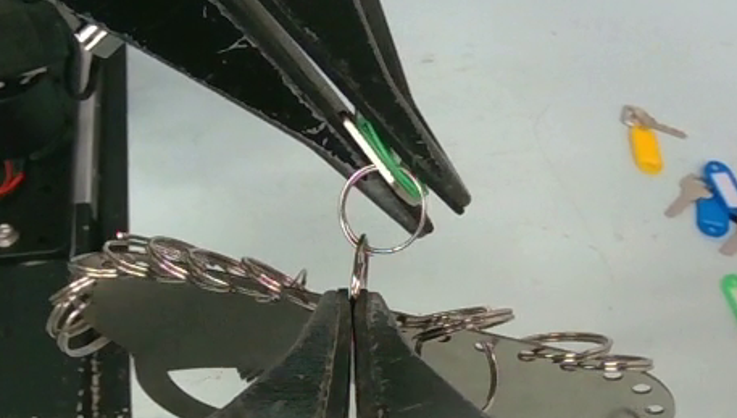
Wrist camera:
### Say whether pixel (262,167) sits closer to the lens than pixel (534,66) does. Yes or no?
yes

### How far is it from pixel (534,66) over to pixel (173,291)? A rough figure will do.
48 cm

### Kindly provide the distance between pixel (352,334) and pixel (655,259). A rough figure will do.
41 cm

